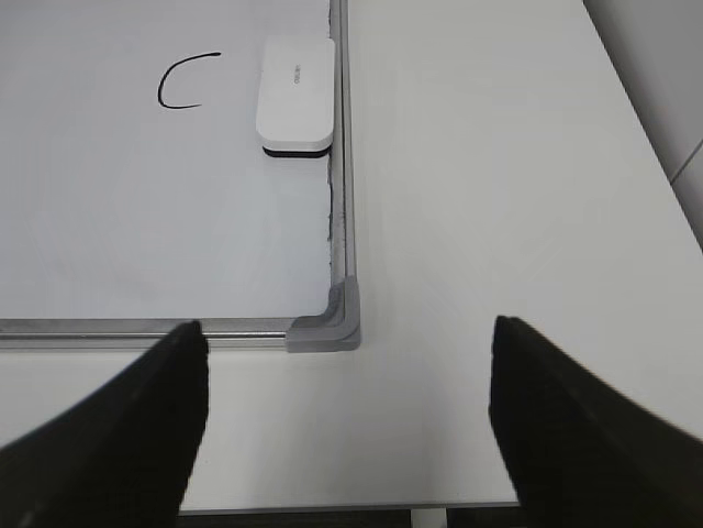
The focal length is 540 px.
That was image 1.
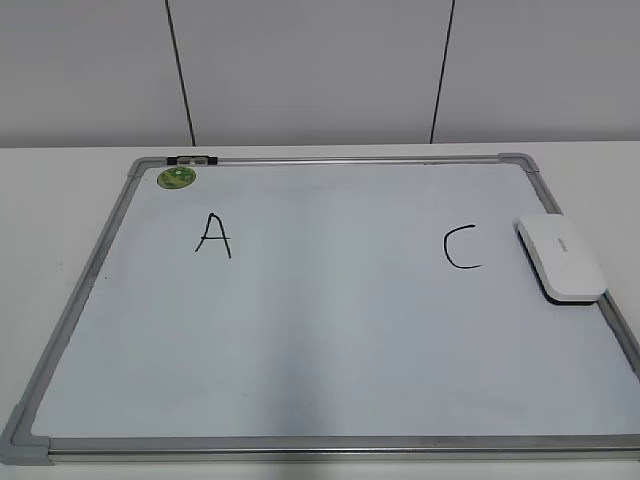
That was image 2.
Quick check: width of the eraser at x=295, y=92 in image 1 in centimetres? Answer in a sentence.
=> The estimated width of the eraser at x=295, y=92 in image 1 is 6.1 centimeters.
